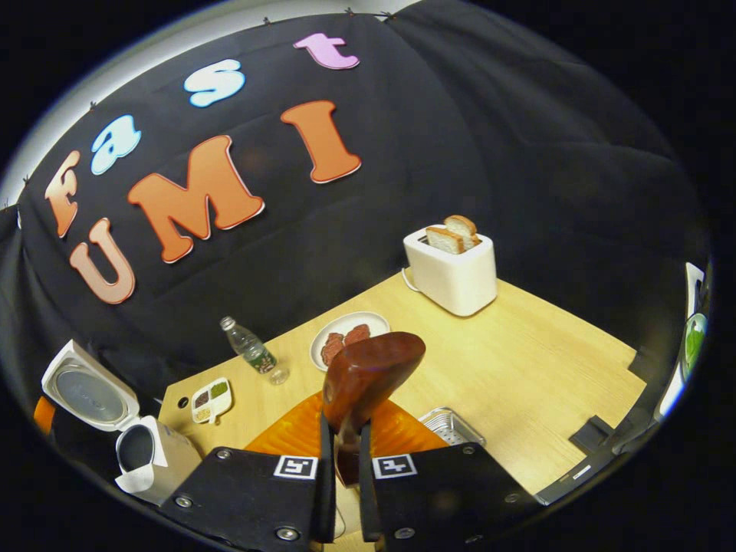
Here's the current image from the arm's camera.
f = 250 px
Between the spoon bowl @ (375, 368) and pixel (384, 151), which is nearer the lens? the spoon bowl @ (375, 368)
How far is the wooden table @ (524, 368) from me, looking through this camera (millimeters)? 335 millimeters
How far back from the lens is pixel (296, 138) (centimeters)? 58.7 centimeters
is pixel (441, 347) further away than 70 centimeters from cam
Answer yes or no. no
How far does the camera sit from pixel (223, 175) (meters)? 0.545 meters
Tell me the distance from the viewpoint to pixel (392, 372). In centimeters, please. 7.7 centimeters
